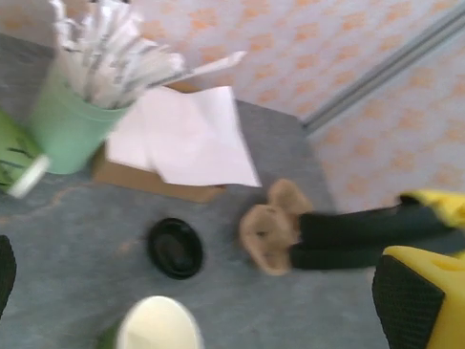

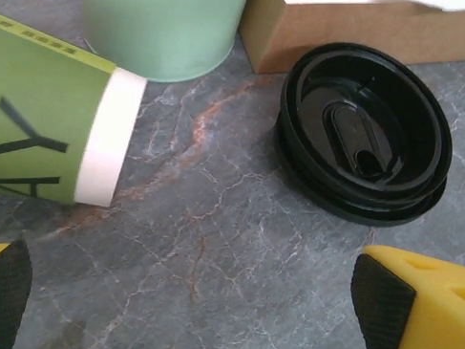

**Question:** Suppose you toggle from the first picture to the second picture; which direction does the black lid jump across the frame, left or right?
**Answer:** right

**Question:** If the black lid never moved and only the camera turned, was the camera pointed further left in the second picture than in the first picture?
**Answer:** yes

